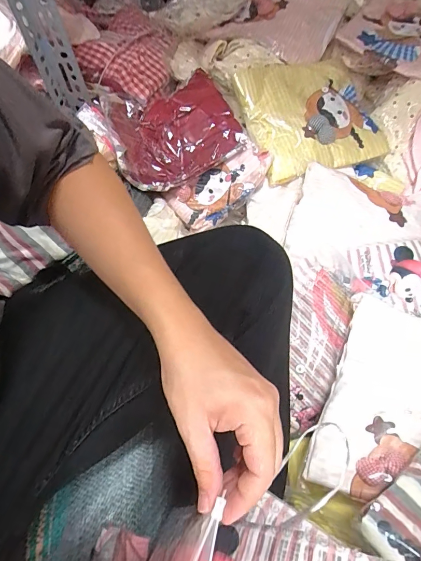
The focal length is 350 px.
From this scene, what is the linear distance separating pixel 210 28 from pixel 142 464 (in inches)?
31.34

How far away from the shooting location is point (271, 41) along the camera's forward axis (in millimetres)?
666

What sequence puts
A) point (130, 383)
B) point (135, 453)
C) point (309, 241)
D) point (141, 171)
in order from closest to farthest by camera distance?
point (130, 383) → point (135, 453) → point (309, 241) → point (141, 171)

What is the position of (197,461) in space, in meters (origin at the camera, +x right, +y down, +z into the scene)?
(-0.008, 0.120, 0.232)

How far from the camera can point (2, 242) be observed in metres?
0.510

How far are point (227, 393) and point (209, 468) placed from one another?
5.4cm

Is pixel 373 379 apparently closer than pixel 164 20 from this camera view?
Yes

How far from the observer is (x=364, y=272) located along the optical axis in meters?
0.523

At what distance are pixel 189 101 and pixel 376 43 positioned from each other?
41.7 centimetres

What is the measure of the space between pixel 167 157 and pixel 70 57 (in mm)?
241

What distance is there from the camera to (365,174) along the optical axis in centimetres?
66.8

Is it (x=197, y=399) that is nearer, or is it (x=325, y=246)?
(x=197, y=399)

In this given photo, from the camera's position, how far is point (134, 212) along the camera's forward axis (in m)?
0.318

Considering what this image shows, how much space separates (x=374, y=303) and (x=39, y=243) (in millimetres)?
501

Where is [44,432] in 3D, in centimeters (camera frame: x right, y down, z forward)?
(-14.4, 13.2, 30.4)

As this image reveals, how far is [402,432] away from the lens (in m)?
0.441

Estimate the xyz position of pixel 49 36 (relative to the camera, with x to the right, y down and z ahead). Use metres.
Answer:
(-0.277, -0.419, 0.600)

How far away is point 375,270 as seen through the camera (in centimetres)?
52.2

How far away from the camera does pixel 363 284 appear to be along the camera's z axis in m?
0.516

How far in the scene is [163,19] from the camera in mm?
758

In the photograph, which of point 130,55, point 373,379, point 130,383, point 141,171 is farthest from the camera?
point 130,55

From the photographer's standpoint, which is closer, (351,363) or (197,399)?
(197,399)

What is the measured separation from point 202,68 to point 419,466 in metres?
0.743
